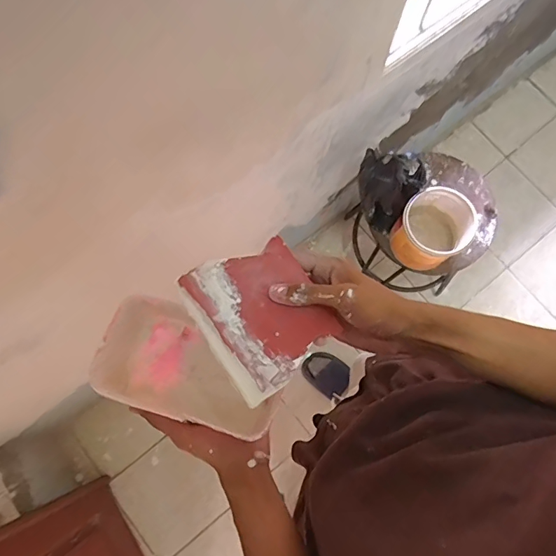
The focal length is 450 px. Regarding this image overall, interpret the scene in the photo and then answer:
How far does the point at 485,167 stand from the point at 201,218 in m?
1.295

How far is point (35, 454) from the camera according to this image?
4.467 feet

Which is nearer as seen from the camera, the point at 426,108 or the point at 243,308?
the point at 243,308

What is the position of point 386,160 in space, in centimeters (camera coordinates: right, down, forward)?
(24.4, -26.3, 100.4)

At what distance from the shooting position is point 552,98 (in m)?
1.762

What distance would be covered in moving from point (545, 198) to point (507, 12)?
80.6cm

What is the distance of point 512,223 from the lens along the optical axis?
5.517 ft

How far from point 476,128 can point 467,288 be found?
1.994 feet

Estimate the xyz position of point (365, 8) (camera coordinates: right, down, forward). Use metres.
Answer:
(0.133, -0.409, 0.680)

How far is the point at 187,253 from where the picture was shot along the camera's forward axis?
94.5cm

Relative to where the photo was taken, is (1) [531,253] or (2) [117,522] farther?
(1) [531,253]

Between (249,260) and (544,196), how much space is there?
5.408 ft

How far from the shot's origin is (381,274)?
1.584 meters

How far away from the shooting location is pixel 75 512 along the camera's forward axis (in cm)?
120.6

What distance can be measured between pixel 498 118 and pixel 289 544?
5.729 ft

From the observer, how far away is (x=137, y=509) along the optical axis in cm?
143.7

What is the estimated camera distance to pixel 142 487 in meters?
1.458

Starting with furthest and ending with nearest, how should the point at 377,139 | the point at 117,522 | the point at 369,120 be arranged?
the point at 117,522, the point at 377,139, the point at 369,120

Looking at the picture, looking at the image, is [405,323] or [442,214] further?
[442,214]

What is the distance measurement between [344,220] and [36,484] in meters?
1.305

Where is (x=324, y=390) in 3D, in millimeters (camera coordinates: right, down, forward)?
(155, 373, 1488)

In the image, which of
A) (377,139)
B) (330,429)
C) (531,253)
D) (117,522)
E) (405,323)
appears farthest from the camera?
(531,253)

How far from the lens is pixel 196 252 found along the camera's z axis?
958mm
